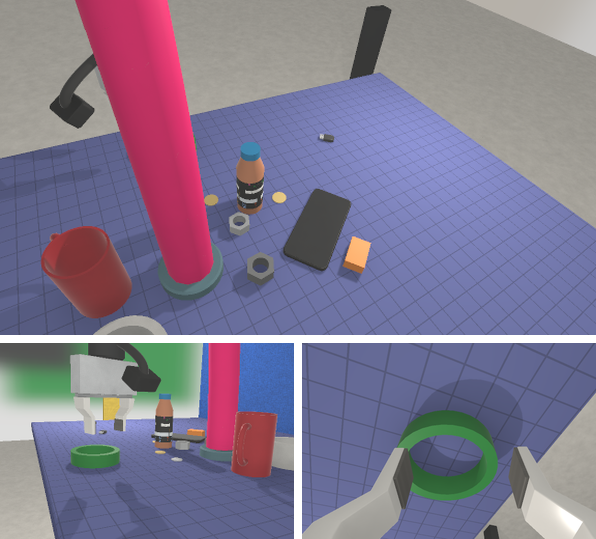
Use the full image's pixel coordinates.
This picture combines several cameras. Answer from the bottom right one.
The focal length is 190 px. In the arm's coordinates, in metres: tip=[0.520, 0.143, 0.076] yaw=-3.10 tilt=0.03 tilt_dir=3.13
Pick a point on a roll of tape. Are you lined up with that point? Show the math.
Roll of tape: at (456, 427)
Spot straight below the gripper: (457, 409)
Gap right in the picture ≈ -0.002 m
Gap up in the picture ≈ -0.004 m
Picture right, in the arm's axes = (cos(yaw), sin(yaw)) = (cos(-3.10), sin(-3.10)) = (-0.999, -0.042)
Picture up, in the arm's axes = (-sin(yaw), cos(yaw)) = (0.042, -0.999)
Move = gap right * picture right + gap up * picture up = -0.002 * (-0.999, -0.042) + (-0.004) * (0.042, -0.999) = (0.002, 0.004) m
Goal = tip + move = (0.520, 0.143) + (0.002, 0.004) = (0.522, 0.147) m
Length of the move = sqrt(0.002^2 + 0.004^2) = 0.004 m
Lined up (within 0.02 m)? 0.004 < 0.02, so yes
